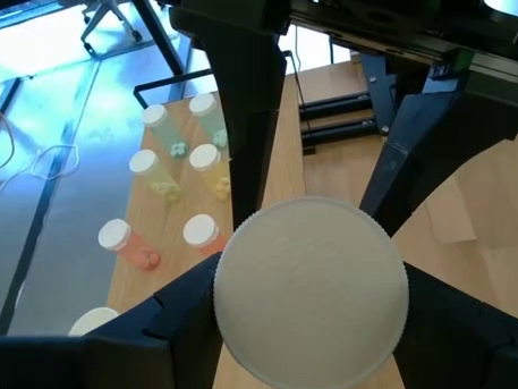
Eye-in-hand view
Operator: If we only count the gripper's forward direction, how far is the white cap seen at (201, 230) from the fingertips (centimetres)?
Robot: Roughly 17.2 cm ahead of the tips.
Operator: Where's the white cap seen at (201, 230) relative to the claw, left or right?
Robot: Looks like left.
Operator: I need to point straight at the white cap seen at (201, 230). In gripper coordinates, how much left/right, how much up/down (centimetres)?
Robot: Shift 6.9 cm left and 6.1 cm down.
